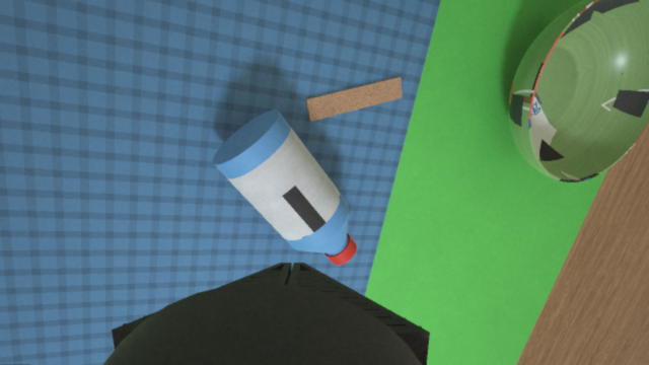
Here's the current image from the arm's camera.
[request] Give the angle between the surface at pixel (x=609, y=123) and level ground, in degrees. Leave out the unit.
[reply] 57
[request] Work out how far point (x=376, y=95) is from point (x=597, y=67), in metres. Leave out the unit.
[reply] 0.271
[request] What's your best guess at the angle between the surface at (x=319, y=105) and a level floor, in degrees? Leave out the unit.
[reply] 0
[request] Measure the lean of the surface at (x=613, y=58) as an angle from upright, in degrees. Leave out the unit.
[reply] 45
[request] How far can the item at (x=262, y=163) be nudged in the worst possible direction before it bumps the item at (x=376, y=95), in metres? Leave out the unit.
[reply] 0.028
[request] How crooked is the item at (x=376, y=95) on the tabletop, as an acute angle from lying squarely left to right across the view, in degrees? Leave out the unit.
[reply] 10
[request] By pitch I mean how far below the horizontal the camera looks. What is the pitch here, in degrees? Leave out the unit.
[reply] 62
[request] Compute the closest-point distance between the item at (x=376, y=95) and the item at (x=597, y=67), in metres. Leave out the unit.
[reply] 0.107
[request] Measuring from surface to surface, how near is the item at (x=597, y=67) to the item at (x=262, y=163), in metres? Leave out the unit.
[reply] 0.182
